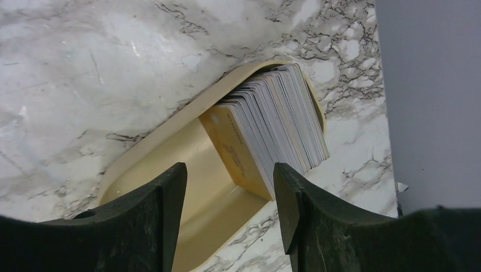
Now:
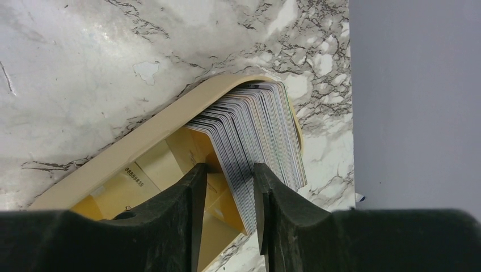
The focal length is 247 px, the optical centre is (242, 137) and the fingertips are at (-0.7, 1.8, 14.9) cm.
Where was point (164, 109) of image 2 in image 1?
[204, 92]
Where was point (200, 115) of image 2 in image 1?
[229, 95]
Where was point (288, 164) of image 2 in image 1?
[309, 137]
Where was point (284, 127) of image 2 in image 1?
[302, 102]
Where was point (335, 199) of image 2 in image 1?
[372, 183]
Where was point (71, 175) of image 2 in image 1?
[136, 145]
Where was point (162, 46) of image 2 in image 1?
[203, 41]
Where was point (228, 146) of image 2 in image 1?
[251, 118]
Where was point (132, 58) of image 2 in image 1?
[180, 52]
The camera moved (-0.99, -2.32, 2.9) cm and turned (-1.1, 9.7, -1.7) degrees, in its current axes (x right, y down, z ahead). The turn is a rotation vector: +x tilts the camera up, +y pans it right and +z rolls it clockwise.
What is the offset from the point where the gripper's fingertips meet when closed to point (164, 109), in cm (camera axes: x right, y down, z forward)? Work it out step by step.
Same point in image 1: (204, 92)
Lens distortion: small
Corrected for the turn = (204, 92) rotated by (1.1, -9.7, 1.7) degrees = (161, 83)
Disparity in y = 83 - 109 = -26 px
Pixels from centre = 83 - 137 = -54 px
Depth = (focal length * move down - pixels from centre * move ahead) / disparity = (247 * (-2.32) - (-54) * 2.9) / (-26) = (-573.04 - (-156.6)) / (-26) = -416.44 / (-26) = 16.0 cm
Right of the camera = (x - centre x) * depth / focal length = (164 - 242) * 16.0 / 247 = -5.1 cm
Down from the camera = (y - centre y) * depth / focal length = (109 - 137) * 16.0 / 247 = -1.8 cm
Offset = (right, down, depth) - fingertips = (-5.1, -1.8, 16.0) - (-0.7, 1.8, 14.9) = (-4.4, -3.6, 1.1) cm
Between the fingers? no
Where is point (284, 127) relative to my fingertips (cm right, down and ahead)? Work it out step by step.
Same point in image 1: (302, 102)
Lens distortion: small
Corrected for the turn = (302, 102) rotated by (1.1, -9.7, 1.7) degrees = (260, 99)
Disparity in y = 99 - 127 = -28 px
Pixels from centre = 99 - 137 = -38 px
Depth = (focal length * move down - pixels from centre * move ahead) / disparity = (247 * (-2.32) - (-38) * 2.9) / (-28) = (-573.04 - (-110.2)) / (-28) = -462.84 / (-28) = 16.5 cm
Right of the camera = (x - centre x) * depth / focal length = (284 - 242) * 16.5 / 247 = 2.8 cm
Down from the camera = (y - centre y) * depth / focal length = (127 - 137) * 16.5 / 247 = -0.7 cm
Offset = (right, down, depth) - fingertips = (2.8, -0.7, 16.5) - (-0.7, 1.8, 14.9) = (3.5, -2.5, 1.6) cm
Between the fingers? no
